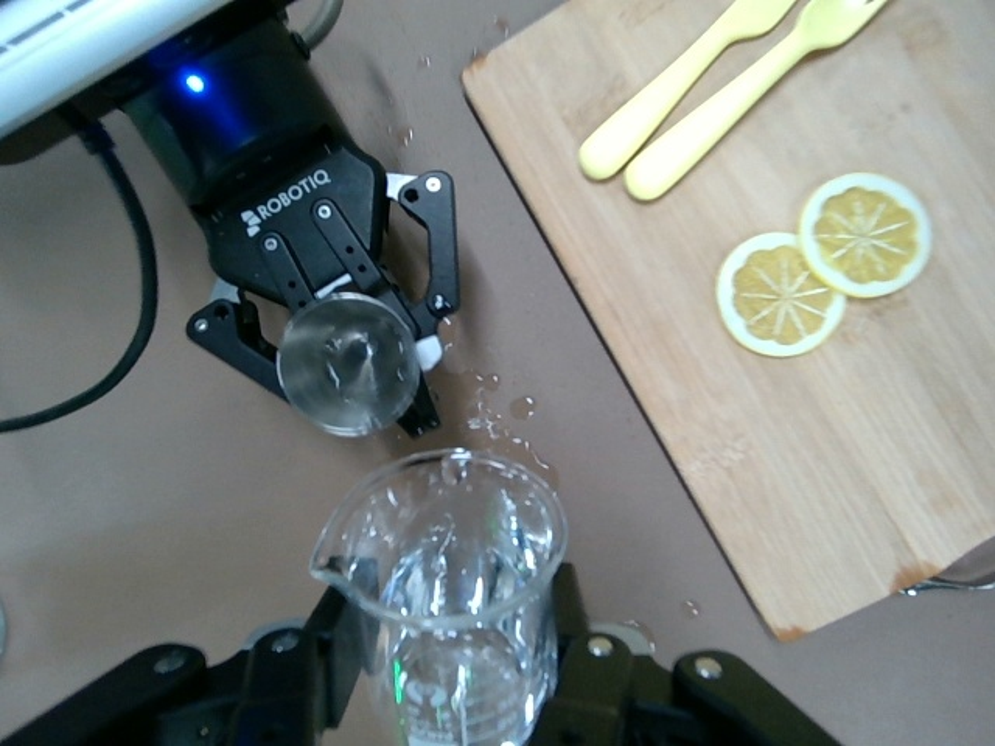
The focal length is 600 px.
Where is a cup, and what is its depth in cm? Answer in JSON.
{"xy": [443, 544], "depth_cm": 14.9}
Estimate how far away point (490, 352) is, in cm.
32.8
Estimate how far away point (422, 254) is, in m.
0.335
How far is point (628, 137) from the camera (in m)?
0.291
